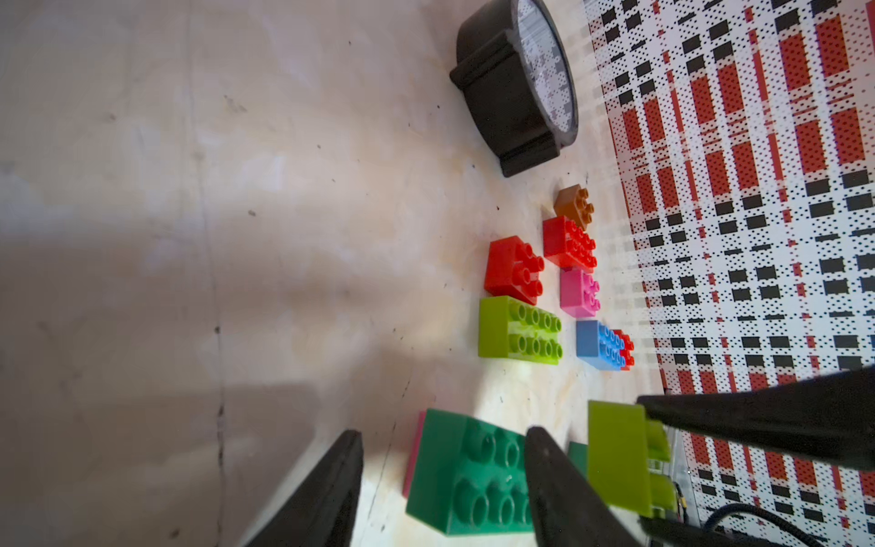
With sorted(objs, key=lambda o: -o.x), would the pink brick @ (579,287) appear before or after a detection at the image's centre column?
1) before
2) after
Answer: 1
Right or left: which direction should I push the pink brick @ (579,287) to widen its gap from the photo's centre line?
1) right
2) left
Answer: 1
Were the two exactly the same model, which would appear bigger in this gripper's view, the pink brick @ (579,287) or the dark green block @ (469,488)?
1) the dark green block
2) the pink brick
Answer: 1
